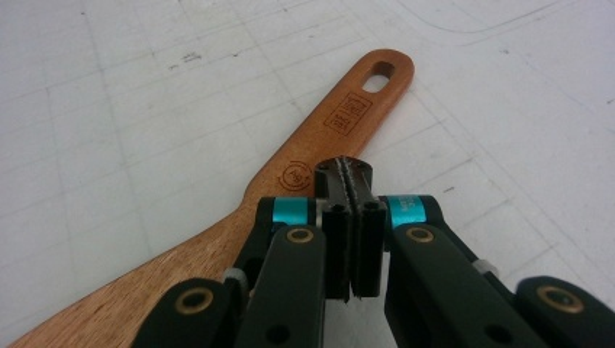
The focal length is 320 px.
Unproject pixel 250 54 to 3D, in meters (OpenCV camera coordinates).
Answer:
(-0.027, -0.056, 0.149)

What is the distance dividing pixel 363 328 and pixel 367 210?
1.64 inches

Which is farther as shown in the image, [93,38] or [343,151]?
[93,38]

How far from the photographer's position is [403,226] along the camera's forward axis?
0.070m

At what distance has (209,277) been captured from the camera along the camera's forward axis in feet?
0.278

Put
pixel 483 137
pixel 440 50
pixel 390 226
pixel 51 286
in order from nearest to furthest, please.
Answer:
pixel 390 226 < pixel 51 286 < pixel 483 137 < pixel 440 50

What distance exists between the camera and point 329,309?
9.4cm

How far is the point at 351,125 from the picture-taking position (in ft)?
0.373

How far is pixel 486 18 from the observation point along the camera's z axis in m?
0.159

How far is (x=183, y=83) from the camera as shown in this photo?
0.140 m

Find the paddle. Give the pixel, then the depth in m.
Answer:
[218, 239], 0.090 m

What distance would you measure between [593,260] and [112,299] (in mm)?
143

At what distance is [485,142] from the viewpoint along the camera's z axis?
12.1 cm

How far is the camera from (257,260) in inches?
2.78

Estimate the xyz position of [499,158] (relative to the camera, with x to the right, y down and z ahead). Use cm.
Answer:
(7.2, -0.5, 11.8)

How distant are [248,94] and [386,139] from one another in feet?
0.201

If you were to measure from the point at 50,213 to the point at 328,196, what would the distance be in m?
0.102

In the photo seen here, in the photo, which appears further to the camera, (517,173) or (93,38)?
(93,38)
